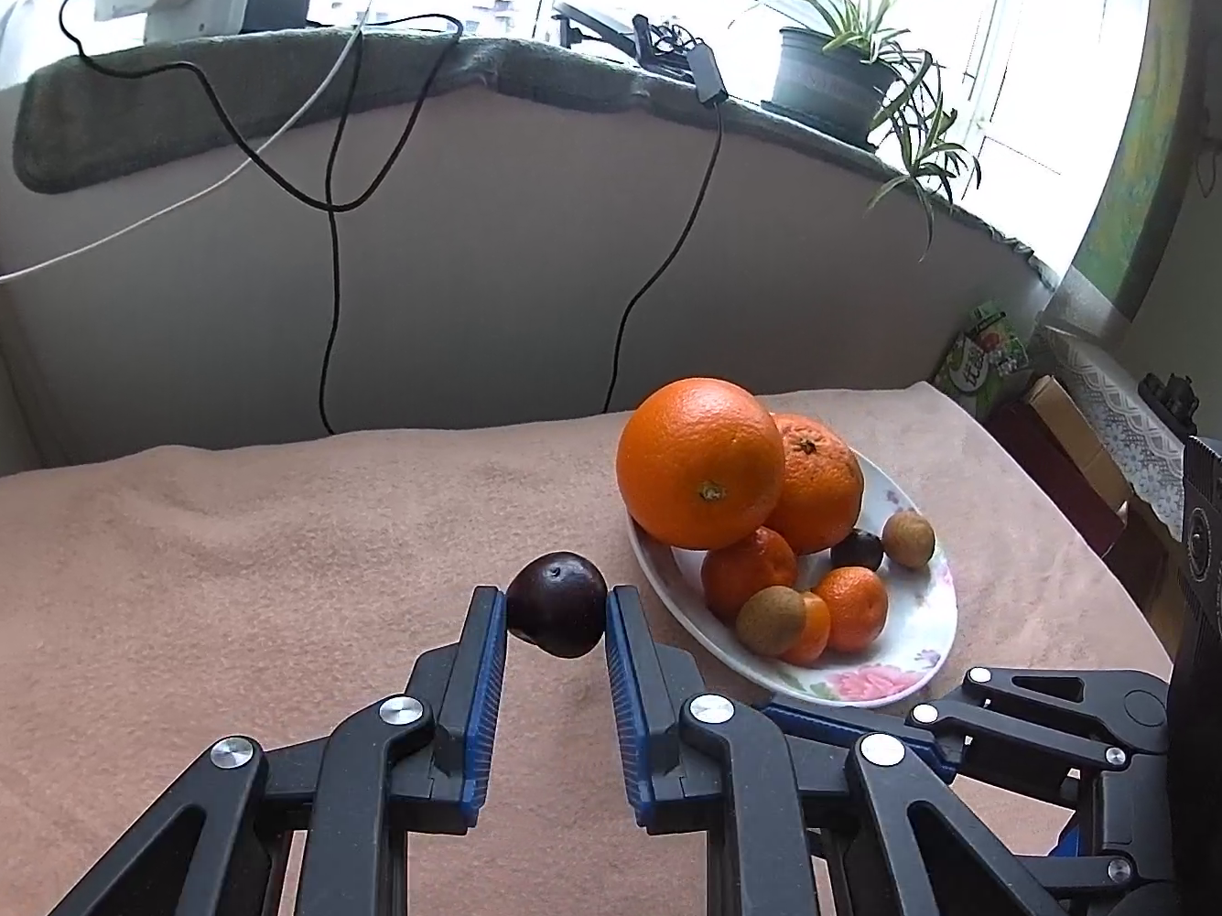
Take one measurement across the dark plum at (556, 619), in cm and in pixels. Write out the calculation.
Physical size: about 2.4 cm
Endpoints: (556, 552), (556, 657)
Size in pixels = 657 - 552 = 105 px
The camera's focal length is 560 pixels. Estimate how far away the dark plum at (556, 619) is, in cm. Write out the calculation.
Distance = focal length * physical size / size in pixels = 560 * 2.4 / 105 = 12.8 cm
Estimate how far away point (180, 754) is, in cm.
13.6
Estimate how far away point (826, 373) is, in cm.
64.1
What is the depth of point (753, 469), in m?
0.180
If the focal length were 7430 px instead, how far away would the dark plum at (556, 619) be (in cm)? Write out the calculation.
Distance = focal length * physical size / size in pixels = 7430 * 2.4 / 105 = 169.8 cm
